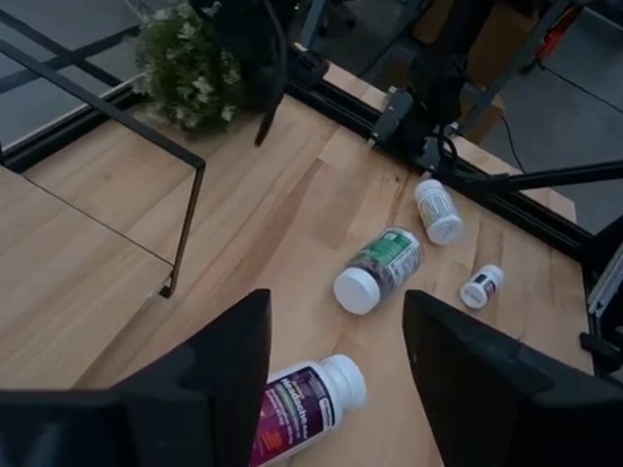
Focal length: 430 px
The real-world distance between the magenta-labelled bottle located at (304, 397) and pixel (544, 338) is approximately 407 mm.
Relative to the camera, the magenta-labelled bottle located at (304, 397) sits at a depth of 339 mm.
Between pixel (547, 380) and pixel (29, 36), the lens is nearest to pixel (547, 380).
Between pixel (261, 355) and pixel (4, 372), the nearer to the camera turns out to be pixel (261, 355).
Along the camera's viewing axis, pixel (389, 107) is 759 mm out.
